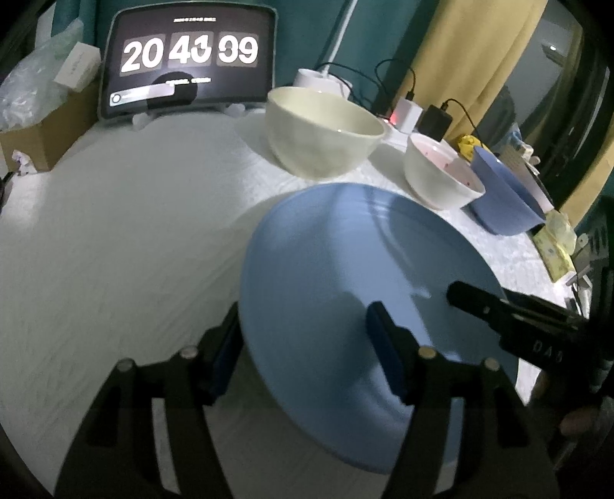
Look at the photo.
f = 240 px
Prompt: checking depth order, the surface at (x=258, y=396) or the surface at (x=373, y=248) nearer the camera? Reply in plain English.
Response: Between the surface at (x=258, y=396) and the surface at (x=373, y=248), the one closer to the camera is the surface at (x=258, y=396).

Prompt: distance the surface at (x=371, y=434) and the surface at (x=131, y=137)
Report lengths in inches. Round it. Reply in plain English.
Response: The distance separating the surface at (x=371, y=434) and the surface at (x=131, y=137) is roughly 13 inches.

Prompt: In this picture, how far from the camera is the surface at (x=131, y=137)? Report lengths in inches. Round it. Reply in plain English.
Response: The depth of the surface at (x=131, y=137) is 8 inches.

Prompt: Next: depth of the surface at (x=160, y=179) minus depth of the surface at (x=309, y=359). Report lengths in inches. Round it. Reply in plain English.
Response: The surface at (x=160, y=179) sits deeper in the scene than the surface at (x=309, y=359), by 3 inches.

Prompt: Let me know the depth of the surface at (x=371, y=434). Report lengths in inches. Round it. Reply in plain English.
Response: In camera coordinates, the surface at (x=371, y=434) has a depth of 3 inches.

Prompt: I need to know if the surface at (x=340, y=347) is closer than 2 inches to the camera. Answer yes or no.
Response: No.

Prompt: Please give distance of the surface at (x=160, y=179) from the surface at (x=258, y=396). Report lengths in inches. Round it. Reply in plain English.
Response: In the real scene, the surface at (x=160, y=179) and the surface at (x=258, y=396) are separated by 7 inches, point to point.

